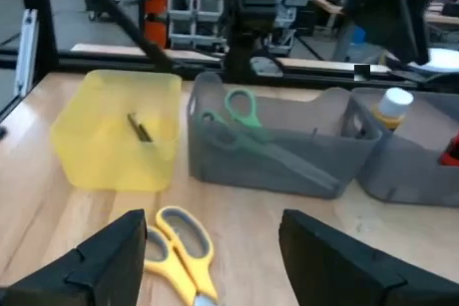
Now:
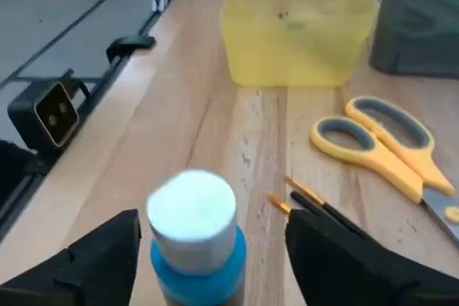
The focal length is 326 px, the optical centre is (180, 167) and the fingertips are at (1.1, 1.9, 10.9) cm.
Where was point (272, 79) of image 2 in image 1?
[104, 183]
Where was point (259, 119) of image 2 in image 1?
[84, 225]
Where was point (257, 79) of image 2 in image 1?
[91, 183]
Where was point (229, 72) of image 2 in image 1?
[66, 175]
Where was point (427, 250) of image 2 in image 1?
out of view
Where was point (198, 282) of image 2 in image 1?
out of view
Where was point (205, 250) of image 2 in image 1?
out of view
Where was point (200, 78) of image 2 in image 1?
[40, 177]
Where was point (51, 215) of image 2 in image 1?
out of view
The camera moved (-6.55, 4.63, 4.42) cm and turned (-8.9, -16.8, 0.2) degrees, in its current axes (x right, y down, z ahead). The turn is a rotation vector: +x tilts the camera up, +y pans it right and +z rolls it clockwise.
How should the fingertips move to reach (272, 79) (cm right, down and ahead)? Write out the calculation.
In image 1: (104, 183)
Lens distortion: small
With the camera's turn undone = (104, 183) rotated by (8.9, 16.8, -0.2) degrees = (201, 132)
Parallax in x = 201 - 272 = -71 px
Pixels from centre = 201 - 180 = 21 px
Depth = (focal length · move right - pixels from centre · move ahead) / parallax = (326 · (-6.55) - 21 · 4.42) / (-71) = (-2135.3 - 92.82) / (-71) = -2228.12 / (-71) = 31.4 cm
Right of the camera = (x - centre x) · depth / focal length = (272 - 180) · 31.4 / 326 = 8.9 cm
Down from the camera = (y - centre y) · depth / focal length = (79 - 167) · 31.4 / 326 = -8.5 cm
Offset = (right, down, depth) - fingertips = (8.9, -8.5, 31.4) - (1.1, 1.9, 10.9) = (7.8, -10.4, 20.5) cm
Between the fingers? no
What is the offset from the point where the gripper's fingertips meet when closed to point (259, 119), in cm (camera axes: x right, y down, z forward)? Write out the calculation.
In image 1: (84, 225)
Lens distortion: small
With the camera's turn undone = (84, 225) rotated by (8.9, 16.8, -0.2) degrees = (183, 172)
Parallax in x = 183 - 259 = -76 px
Pixels from centre = 183 - 180 = 3 px
Depth = (focal length · move right - pixels from centre · move ahead) / parallax = (326 · (-6.55) - 3 · 4.42) / (-76) = (-2135.3 - 13.26) / (-76) = -2148.56 / (-76) = 28.3 cm
Right of the camera = (x - centre x) · depth / focal length = (259 - 180) · 28.3 / 326 = 6.9 cm
Down from the camera = (y - centre y) · depth / focal length = (119 - 167) · 28.3 / 326 = -4.2 cm
Offset = (right, down, depth) - fingertips = (6.9, -4.2, 28.3) - (1.1, 1.9, 10.9) = (5.8, -6.1, 17.4) cm
Between the fingers? no
